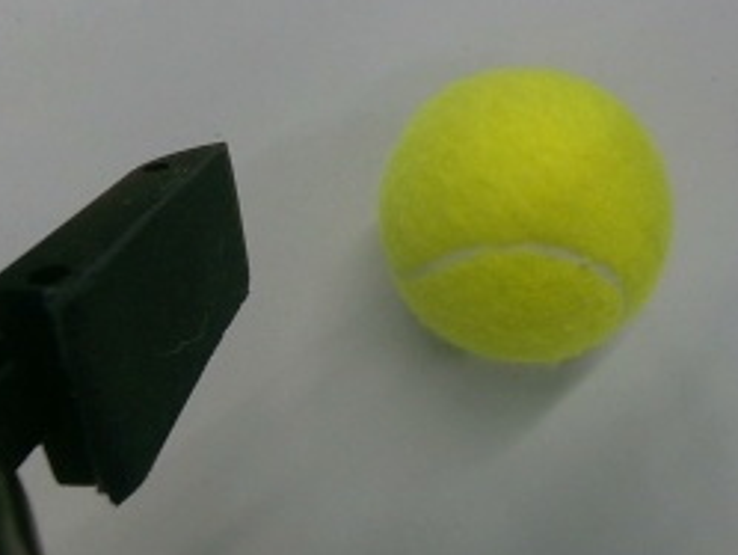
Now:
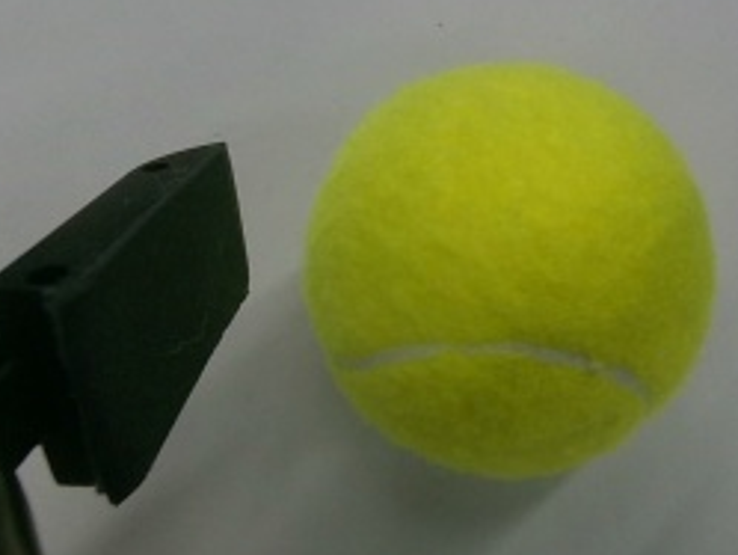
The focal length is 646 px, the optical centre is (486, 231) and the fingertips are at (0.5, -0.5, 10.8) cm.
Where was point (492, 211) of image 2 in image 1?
[516, 157]
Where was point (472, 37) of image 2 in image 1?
[489, 57]
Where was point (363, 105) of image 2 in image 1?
[406, 110]
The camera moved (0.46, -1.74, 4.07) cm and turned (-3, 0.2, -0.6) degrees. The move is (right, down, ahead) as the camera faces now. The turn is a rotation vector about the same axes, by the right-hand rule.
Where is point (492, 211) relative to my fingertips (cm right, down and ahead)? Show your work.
Match in image 1: (516, 157)
Lens distortion: small
With the camera's turn undone = (516, 157) rotated by (3, -0.2, 0.6) degrees = (515, 123)
Parallax in y = 123 - 211 = -88 px
Pixels from centre = 123 - 231 = -108 px
Depth = (focal length * move down - pixels from centre * move ahead) / parallax = (646 * (-1.74) - (-108) * 4.07) / (-88) = (-1124.04 - (-439.56)) / (-88) = -684.48 / (-88) = 7.8 cm
Right of the camera = (x - centre x) * depth / focal length = (492 - 486) * 7.8 / 646 = 0.1 cm
Down from the camera = (y - centre y) * depth / focal length = (211 - 231) * 7.8 / 646 = -0.2 cm
From the fingertips = (right, down, depth) - fingertips = (0.1, -0.2, 7.8) - (0.5, -0.5, 10.8) = (-0.4, 0.3, -3.0) cm
Would closing now pinch that exact spot? maybe
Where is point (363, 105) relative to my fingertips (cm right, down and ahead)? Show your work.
Match in image 1: (406, 110)
Lens distortion: small
With the camera's turn undone = (406, 110) rotated by (3, -0.2, 0.6) degrees = (404, 74)
Parallax in x = 404 - 363 = 41 px
Pixels from centre = 404 - 486 = -82 px
Depth = (focal length * move right - pixels from centre * move ahead) / parallax = (646 * 0.46 - (-82) * 4.07) / 41 = (297.16 - (-333.74)) / 41 = 630.9 / 41 = 15.4 cm
Right of the camera = (x - centre x) * depth / focal length = (363 - 486) * 15.4 / 646 = -2.9 cm
Down from the camera = (y - centre y) * depth / focal length = (105 - 231) * 15.4 / 646 = -3.0 cm
From the fingertips = (right, down, depth) - fingertips = (-2.9, -3.0, 15.4) - (0.5, -0.5, 10.8) = (-3.4, -2.5, 4.6) cm
Would closing now pinch that exact spot? no
